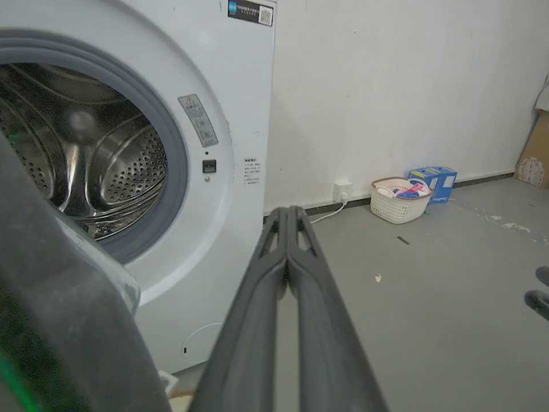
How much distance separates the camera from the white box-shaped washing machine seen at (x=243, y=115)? About 42.3 cm from the camera.
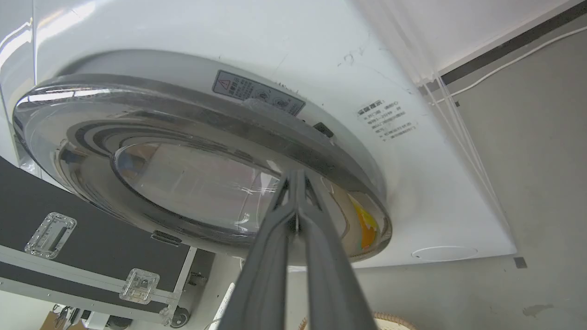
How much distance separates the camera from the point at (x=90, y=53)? About 17.1 cm from the camera.
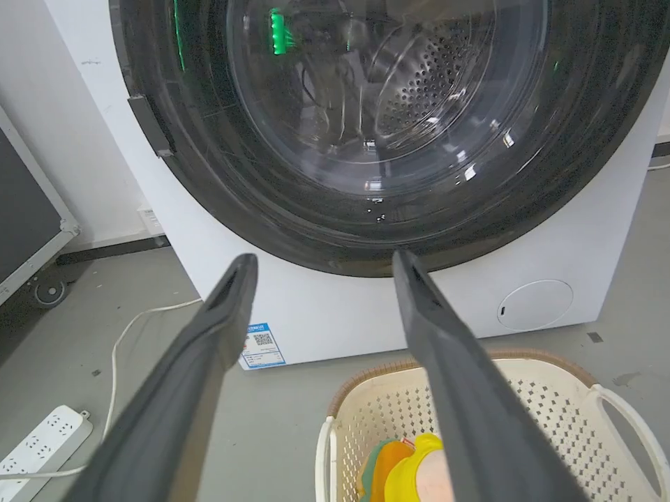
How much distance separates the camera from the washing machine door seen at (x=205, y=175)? About 36.3 cm from the camera.
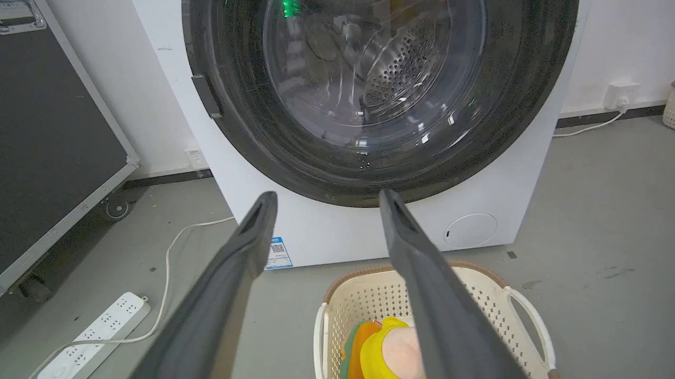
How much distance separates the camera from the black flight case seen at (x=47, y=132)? About 72.3 cm from the camera.
